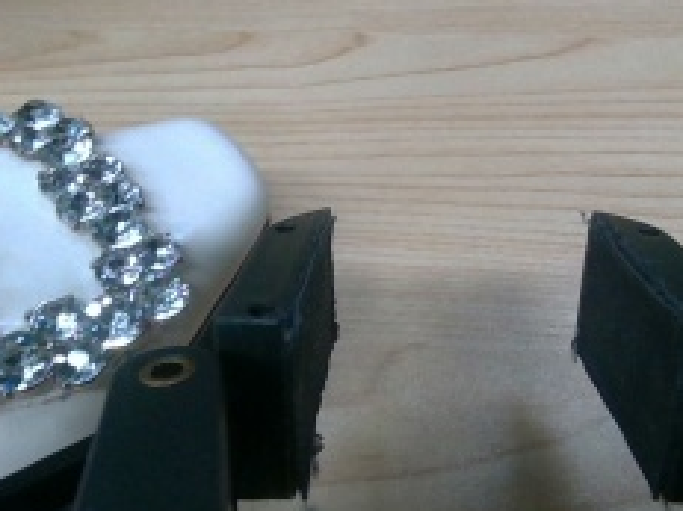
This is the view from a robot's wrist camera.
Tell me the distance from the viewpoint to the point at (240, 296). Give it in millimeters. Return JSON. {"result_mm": 76}
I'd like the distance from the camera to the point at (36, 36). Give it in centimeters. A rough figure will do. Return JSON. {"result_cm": 20}
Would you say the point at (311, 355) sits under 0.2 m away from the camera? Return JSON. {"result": true}
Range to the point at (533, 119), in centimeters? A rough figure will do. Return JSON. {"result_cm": 16}
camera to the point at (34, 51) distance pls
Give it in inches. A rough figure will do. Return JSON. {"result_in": 8}
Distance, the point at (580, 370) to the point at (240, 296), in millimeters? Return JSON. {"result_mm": 78}
